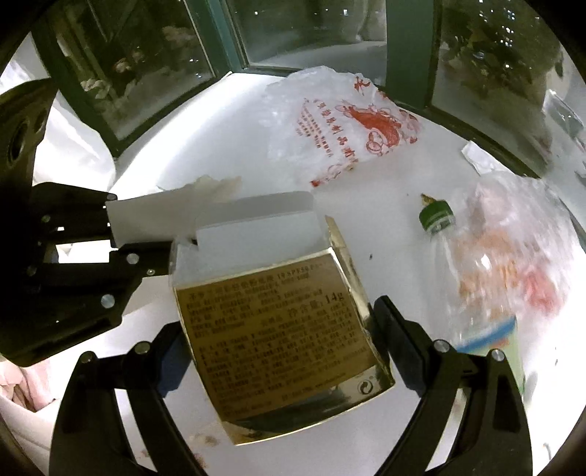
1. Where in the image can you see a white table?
219,139
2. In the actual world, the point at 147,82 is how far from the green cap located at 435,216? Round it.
27 inches or so.
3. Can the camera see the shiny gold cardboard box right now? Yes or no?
Yes.
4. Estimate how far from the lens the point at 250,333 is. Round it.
Approximately 3 inches.
